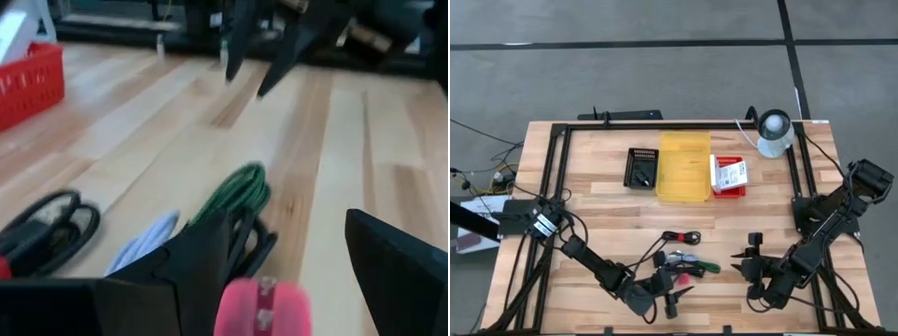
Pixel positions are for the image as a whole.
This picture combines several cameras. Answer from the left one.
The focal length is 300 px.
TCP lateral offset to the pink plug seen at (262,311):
left by 1.0 cm
